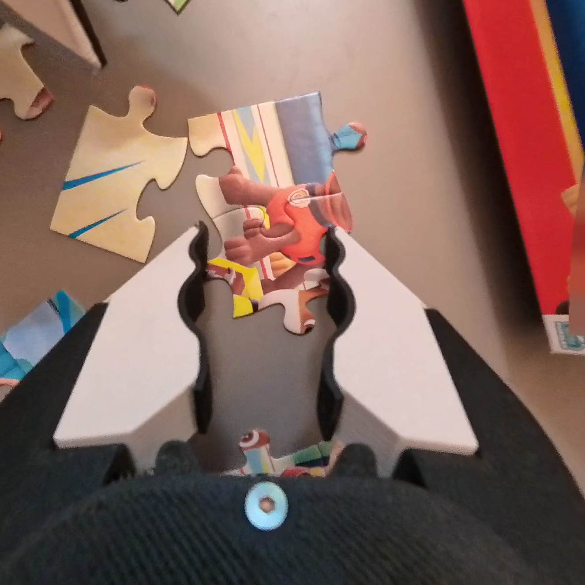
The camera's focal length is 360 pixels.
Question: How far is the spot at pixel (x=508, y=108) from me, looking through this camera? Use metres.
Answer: 0.127 m.

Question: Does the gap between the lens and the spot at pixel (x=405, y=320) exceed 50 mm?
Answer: Yes.

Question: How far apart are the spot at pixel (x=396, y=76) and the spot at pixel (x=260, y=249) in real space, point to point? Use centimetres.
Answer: 9.5 cm.

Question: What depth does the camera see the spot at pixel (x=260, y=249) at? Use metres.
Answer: 0.154 m.

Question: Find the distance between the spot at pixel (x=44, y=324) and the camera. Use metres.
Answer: 0.151 m.

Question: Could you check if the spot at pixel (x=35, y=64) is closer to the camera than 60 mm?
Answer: No.

